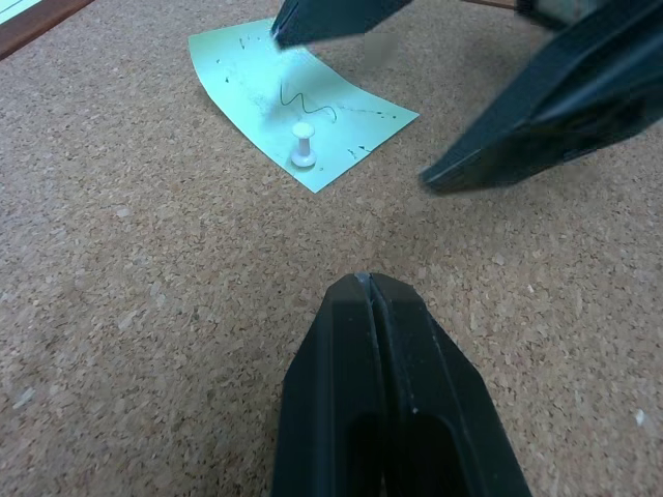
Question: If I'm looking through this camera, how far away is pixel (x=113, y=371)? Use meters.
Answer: About 0.093 m

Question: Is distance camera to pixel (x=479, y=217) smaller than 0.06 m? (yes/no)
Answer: No

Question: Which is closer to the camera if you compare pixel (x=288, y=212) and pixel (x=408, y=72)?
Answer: Pixel (x=288, y=212)

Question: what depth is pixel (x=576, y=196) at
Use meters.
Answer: About 0.128 m

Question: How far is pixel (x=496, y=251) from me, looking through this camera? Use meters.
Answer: About 0.115 m

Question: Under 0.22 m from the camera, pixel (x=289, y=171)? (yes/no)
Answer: Yes

